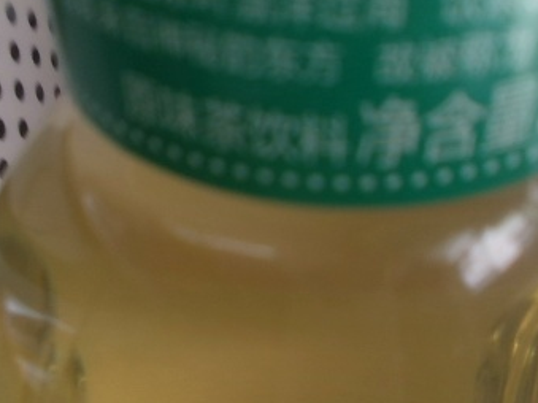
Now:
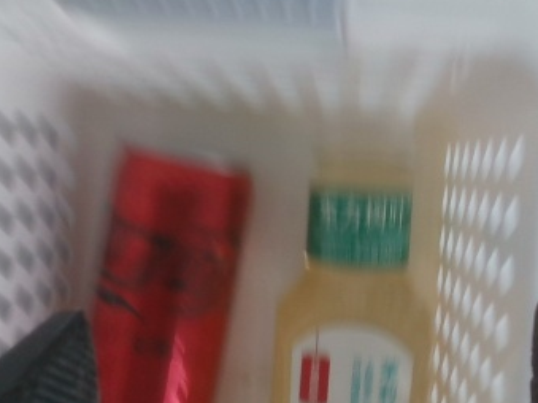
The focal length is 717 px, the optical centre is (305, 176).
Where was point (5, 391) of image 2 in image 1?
on the gripper
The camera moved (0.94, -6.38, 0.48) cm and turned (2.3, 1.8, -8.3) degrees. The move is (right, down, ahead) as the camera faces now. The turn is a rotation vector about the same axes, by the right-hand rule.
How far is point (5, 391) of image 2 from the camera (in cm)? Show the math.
Same point in image 1: it moves with the camera, so can't triangulate
Depth by eye ≈ 8.9 cm
